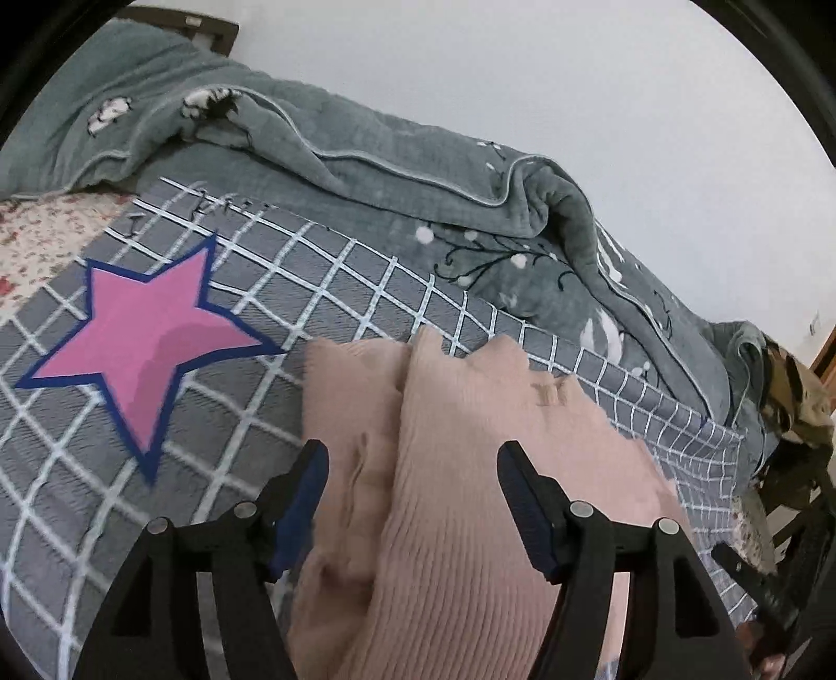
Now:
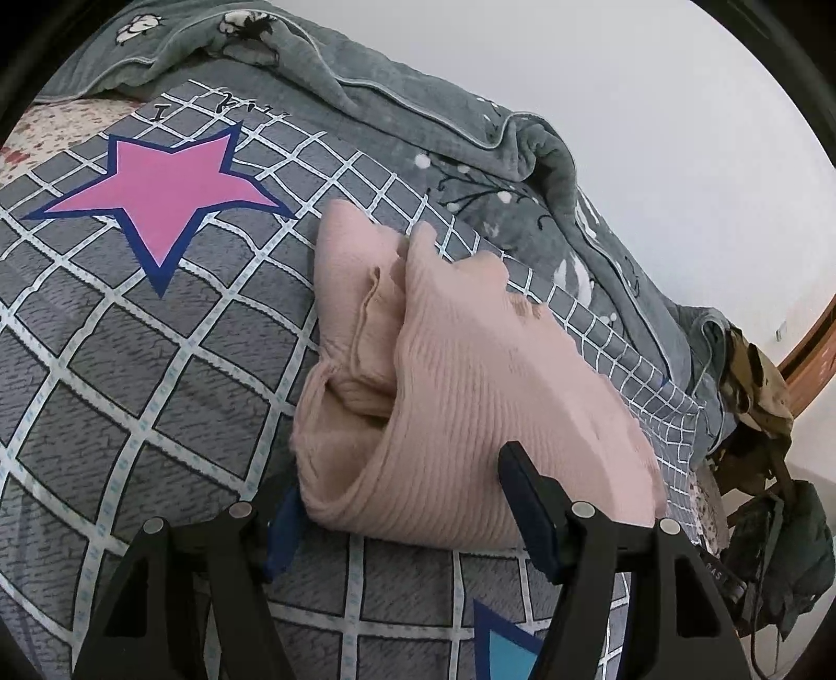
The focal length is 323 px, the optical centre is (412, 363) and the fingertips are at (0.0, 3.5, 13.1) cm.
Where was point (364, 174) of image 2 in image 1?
[358, 271]
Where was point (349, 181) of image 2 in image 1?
[341, 285]
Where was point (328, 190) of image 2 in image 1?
[317, 304]
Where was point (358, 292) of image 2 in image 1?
[346, 469]
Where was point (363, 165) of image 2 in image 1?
[356, 257]
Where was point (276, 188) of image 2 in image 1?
[258, 317]
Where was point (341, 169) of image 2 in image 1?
[331, 272]
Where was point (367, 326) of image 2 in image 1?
[350, 513]
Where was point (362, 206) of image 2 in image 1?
[359, 315]
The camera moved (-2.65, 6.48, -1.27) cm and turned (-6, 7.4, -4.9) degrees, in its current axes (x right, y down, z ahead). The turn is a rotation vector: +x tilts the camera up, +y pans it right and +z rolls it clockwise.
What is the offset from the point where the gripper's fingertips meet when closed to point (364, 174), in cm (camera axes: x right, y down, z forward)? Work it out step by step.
In image 1: (358, 271)
Lens distortion: too large to triangulate
Depth: about 26.1 cm
Right of the camera: about -4.5 cm
Down from the camera: about -17.6 cm
From the fingertips = (right, down, depth) - fingertips = (-4.5, -17.6, 26.1) - (0.0, 3.5, 13.1) = (-4.5, -21.1, 13.0) cm
Is that point where the fingertips would close? no
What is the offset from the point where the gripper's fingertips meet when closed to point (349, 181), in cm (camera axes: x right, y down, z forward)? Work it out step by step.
In image 1: (341, 285)
Lens distortion: too large to triangulate
Depth: about 24.5 cm
Right of the camera: about -5.5 cm
Down from the camera: about -15.9 cm
From the fingertips = (right, down, depth) - fingertips = (-5.5, -15.9, 24.5) - (0.0, 3.5, 13.1) = (-5.5, -19.4, 11.4) cm
Is that point where the fingertips would close? no
